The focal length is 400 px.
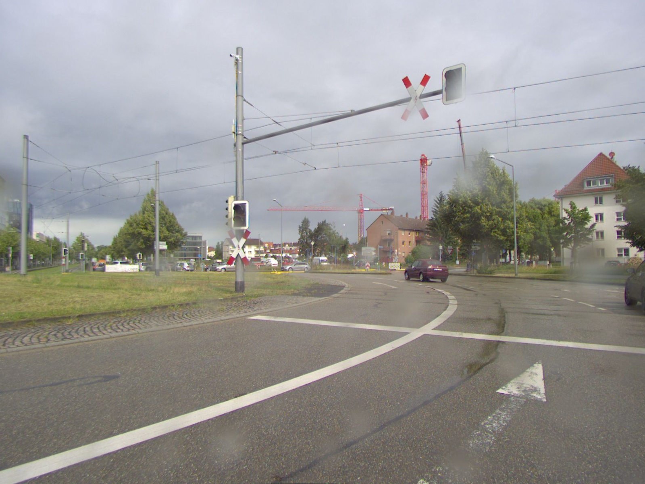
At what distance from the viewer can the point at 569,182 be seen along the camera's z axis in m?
68.8

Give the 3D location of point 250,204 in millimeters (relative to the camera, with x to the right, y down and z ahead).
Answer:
(-2584, -1285, 14022)

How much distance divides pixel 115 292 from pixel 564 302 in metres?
14.2

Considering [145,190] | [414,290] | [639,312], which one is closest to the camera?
[639,312]

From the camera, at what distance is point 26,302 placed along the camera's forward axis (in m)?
9.45

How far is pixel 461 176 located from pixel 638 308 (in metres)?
33.3

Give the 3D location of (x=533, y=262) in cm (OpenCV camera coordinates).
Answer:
(2365, 226, 4560)

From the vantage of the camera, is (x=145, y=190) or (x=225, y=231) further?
(x=145, y=190)

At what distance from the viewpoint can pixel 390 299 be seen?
12.8 meters

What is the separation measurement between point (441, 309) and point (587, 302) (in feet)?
20.1

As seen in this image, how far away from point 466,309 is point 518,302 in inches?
103

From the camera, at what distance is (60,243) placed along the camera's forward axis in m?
52.1

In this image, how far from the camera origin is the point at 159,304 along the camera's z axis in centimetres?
1002

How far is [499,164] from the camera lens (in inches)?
1591

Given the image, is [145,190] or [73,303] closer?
[73,303]

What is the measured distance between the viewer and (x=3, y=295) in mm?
11465

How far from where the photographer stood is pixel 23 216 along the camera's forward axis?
77.2 ft

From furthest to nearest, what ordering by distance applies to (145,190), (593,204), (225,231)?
(145,190), (593,204), (225,231)

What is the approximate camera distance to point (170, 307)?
32.9 feet

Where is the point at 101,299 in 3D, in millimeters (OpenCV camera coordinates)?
(-6013, 1513, 10538)

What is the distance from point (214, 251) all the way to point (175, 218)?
66.3 m

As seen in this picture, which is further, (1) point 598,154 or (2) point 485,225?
(1) point 598,154

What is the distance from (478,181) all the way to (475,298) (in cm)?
3127
